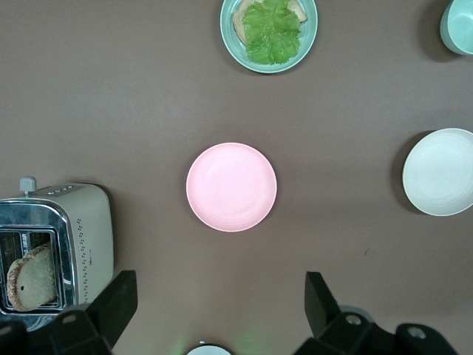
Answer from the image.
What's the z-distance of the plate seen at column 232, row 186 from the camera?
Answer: roughly 66.0cm
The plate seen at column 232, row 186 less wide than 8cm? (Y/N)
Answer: N
